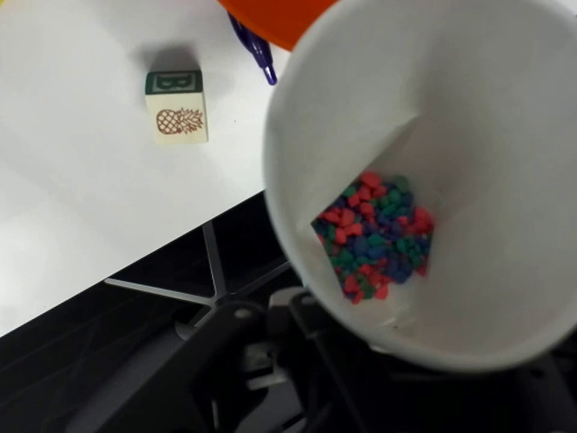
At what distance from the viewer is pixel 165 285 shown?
1.312 meters

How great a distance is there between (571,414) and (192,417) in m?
0.065

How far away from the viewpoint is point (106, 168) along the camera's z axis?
0.286 metres

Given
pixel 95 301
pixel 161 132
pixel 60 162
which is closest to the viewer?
pixel 161 132

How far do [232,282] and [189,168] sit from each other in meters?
1.060

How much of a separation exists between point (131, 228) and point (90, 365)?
1.605m

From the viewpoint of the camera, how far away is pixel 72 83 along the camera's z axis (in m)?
0.248

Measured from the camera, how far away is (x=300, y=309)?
0.117 metres

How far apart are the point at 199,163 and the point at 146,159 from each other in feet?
0.109

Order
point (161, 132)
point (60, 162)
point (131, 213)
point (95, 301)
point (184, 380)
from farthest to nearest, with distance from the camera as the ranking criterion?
point (95, 301)
point (131, 213)
point (60, 162)
point (161, 132)
point (184, 380)

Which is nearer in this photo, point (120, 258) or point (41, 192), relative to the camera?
point (41, 192)

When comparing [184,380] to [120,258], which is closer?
[184,380]

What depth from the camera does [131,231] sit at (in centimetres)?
32.1

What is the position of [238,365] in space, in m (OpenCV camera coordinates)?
(-0.012, 0.036, 0.105)

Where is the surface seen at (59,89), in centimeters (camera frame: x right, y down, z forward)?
(-12.6, -7.0, 24.9)

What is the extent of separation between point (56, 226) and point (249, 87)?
0.164 meters

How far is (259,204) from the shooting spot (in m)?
1.263

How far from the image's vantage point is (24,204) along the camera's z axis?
29.2cm

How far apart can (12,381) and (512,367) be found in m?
1.993

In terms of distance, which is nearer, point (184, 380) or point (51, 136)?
point (184, 380)

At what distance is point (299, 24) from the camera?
20.3 centimetres

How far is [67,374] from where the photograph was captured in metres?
1.699

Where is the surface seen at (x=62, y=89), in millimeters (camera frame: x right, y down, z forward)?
(-125, -71, 249)
